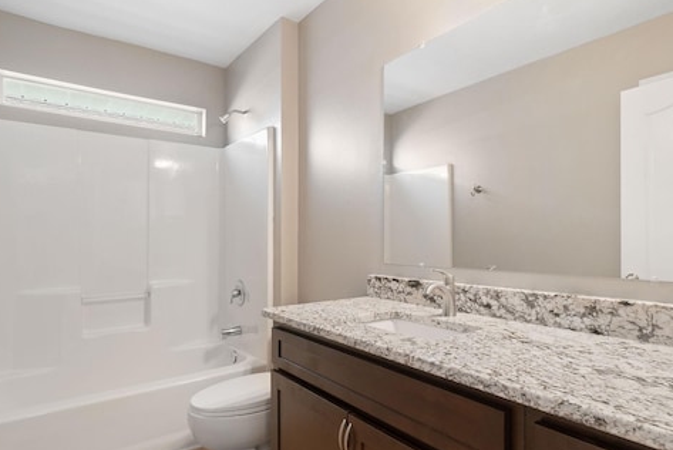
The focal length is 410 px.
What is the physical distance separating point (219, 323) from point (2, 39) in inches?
89.6

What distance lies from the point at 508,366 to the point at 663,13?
1.04 metres

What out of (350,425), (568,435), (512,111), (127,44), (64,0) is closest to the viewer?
(568,435)

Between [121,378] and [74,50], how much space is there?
2.20 meters

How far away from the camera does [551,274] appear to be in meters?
1.33

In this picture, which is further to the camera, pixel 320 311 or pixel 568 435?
pixel 320 311

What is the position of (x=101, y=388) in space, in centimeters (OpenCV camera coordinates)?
(-153, 107, 264)

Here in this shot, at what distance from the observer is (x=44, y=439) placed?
1.91m

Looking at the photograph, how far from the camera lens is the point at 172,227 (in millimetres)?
2991

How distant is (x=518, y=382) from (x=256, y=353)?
205cm

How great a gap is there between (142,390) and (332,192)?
1471 mm

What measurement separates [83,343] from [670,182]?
3081 mm

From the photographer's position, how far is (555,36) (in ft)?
4.43

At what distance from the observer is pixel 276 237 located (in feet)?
8.22

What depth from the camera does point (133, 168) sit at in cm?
285

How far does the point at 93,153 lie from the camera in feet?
8.94

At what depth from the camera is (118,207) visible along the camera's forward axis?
9.17 feet

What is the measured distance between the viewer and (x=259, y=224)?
103 inches

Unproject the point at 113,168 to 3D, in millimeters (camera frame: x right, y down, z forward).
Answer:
(-1506, -375, 2783)

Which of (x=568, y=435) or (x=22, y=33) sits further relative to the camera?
(x=22, y=33)

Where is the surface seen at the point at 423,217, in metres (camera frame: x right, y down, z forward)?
(0.38, -0.03, 1.76)

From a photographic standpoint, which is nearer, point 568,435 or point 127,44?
point 568,435

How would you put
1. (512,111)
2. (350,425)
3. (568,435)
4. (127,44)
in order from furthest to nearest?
(127,44), (512,111), (350,425), (568,435)
